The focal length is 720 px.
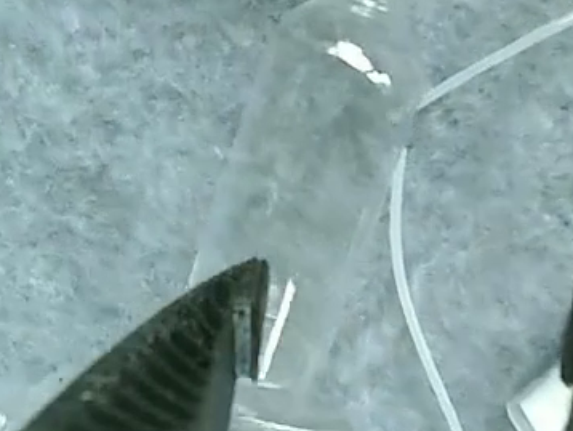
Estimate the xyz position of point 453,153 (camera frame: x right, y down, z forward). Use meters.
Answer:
(0.048, -0.018, 0.204)

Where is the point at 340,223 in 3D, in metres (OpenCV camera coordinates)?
(0.016, 0.002, 0.212)

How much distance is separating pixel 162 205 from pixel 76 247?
2.9 centimetres

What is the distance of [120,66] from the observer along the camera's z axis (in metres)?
0.207

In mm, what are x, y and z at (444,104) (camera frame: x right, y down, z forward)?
(45, -31, 201)

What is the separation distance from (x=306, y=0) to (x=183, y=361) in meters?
0.125

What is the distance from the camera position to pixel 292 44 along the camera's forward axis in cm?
20.1

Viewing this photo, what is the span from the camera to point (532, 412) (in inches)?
8.17

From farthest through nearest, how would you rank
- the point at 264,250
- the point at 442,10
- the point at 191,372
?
1. the point at 264,250
2. the point at 442,10
3. the point at 191,372

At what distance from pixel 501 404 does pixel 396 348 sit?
0.036 meters

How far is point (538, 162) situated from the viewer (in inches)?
7.97

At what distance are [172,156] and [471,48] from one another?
0.091 m

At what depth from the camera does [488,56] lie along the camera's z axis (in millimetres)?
197

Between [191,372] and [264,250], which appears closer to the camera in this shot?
[191,372]

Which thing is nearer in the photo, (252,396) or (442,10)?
(442,10)

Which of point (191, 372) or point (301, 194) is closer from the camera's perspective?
point (191, 372)

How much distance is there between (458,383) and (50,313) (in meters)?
0.125

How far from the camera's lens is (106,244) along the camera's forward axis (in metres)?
0.220

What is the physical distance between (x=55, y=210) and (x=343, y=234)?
85 mm

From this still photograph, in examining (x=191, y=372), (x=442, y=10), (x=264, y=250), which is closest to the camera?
(x=191, y=372)

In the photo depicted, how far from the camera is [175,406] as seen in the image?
9.6cm

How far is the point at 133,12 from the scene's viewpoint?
0.203 meters

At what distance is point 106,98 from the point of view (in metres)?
0.209
